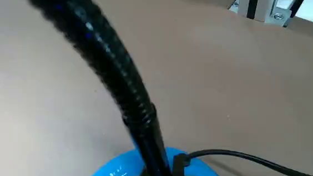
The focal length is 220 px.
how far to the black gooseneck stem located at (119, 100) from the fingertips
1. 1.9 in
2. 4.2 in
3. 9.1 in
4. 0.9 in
2
